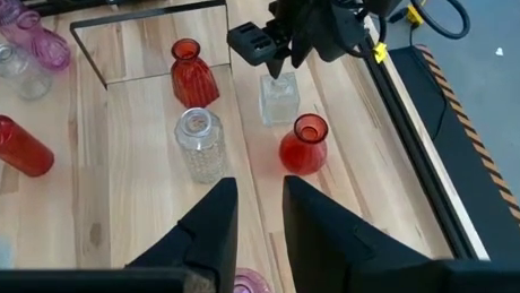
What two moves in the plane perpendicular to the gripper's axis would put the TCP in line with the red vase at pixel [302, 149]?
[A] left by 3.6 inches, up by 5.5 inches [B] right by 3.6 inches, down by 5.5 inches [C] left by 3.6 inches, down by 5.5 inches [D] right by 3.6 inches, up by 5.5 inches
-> [B]
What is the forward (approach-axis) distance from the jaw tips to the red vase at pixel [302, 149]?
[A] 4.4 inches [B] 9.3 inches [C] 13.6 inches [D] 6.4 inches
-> [C]
